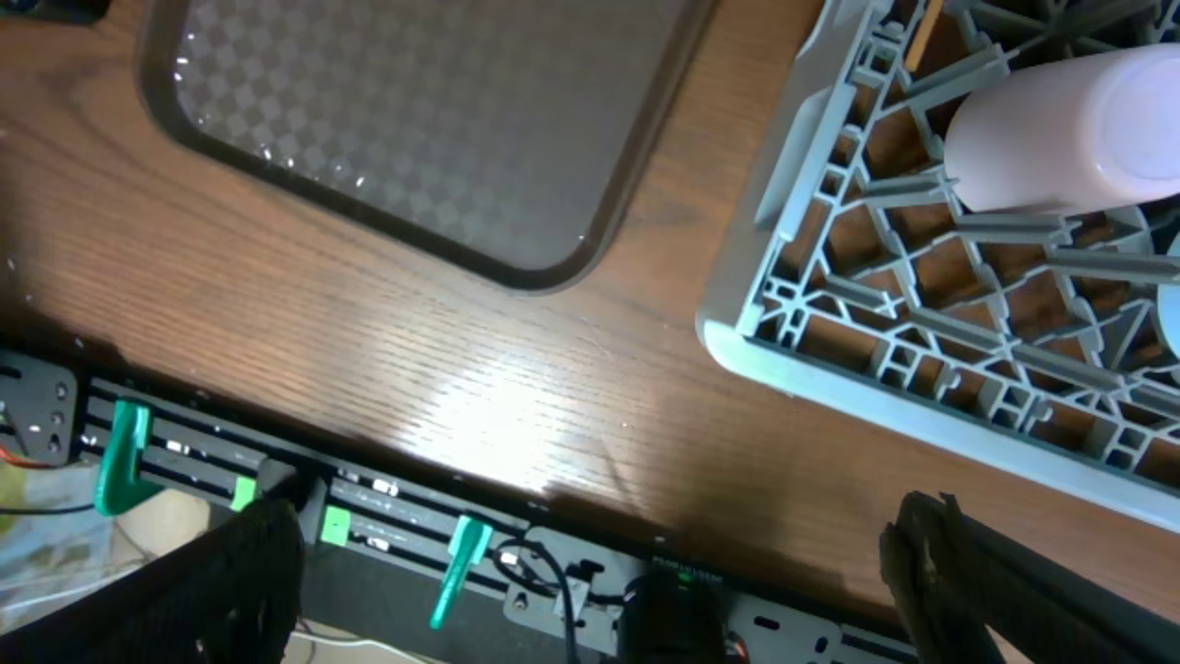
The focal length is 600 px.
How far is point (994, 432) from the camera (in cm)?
33.1
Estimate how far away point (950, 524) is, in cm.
8.0
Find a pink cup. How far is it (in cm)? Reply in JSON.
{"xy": [1090, 120], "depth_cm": 22.6}
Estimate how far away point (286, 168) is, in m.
0.366
